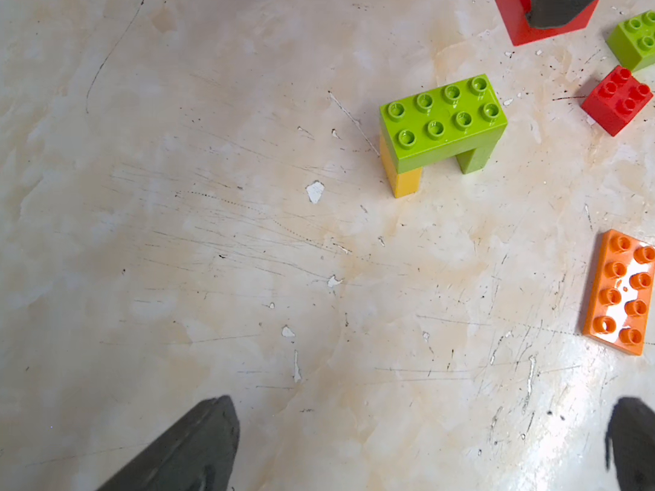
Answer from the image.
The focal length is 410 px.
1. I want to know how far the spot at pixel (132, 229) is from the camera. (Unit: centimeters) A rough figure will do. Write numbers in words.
Twenty-seven centimetres.
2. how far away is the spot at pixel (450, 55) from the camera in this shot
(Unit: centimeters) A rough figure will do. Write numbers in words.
Twenty-seven centimetres.
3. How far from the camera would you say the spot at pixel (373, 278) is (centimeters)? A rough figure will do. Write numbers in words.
Twenty-five centimetres.
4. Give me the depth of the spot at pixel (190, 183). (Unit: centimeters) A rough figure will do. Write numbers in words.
Twenty-eight centimetres.
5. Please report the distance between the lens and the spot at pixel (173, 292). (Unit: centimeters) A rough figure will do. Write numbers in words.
Twenty-six centimetres.
